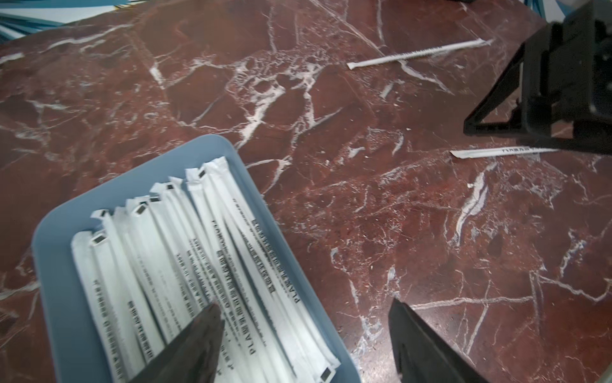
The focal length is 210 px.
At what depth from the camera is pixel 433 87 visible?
31.4 cm

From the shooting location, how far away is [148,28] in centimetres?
33.8

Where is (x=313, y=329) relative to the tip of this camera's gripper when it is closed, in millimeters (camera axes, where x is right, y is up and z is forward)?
(7, -71, 105)

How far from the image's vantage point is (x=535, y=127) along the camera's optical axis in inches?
6.06

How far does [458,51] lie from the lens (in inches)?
13.48

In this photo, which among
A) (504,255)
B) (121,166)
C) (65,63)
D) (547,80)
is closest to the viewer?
(547,80)

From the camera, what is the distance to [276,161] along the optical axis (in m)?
0.264

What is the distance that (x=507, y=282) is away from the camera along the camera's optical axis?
224 millimetres

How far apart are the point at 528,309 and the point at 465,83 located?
0.281 metres

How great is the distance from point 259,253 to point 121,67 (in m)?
0.324

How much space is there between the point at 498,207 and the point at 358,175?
0.167 m

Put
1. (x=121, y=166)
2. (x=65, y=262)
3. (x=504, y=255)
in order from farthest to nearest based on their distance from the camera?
1. (x=121, y=166)
2. (x=504, y=255)
3. (x=65, y=262)

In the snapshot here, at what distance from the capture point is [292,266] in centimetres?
20.9

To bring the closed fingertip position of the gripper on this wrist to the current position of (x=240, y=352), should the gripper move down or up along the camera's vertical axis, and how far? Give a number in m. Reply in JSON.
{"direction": "down", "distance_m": 0.084}

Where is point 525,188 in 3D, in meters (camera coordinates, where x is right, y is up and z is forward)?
(0.270, 0.002, 0.263)

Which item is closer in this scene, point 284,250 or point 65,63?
point 284,250

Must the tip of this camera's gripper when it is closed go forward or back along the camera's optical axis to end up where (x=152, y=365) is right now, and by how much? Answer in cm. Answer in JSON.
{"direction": "back", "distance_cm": 3.2}

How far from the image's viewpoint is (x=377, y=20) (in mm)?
364

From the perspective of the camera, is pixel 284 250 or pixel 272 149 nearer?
pixel 284 250

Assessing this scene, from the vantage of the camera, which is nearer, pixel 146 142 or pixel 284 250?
pixel 284 250

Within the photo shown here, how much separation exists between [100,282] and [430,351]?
0.268 metres

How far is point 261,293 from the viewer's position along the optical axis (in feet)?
0.686

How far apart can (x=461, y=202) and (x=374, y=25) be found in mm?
299

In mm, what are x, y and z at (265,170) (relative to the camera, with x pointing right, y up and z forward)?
(-49, 22, 259)

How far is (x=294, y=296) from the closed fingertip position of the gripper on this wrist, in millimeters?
123

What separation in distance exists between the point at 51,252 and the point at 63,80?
245mm

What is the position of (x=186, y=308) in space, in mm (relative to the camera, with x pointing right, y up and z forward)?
(-109, -102, 198)
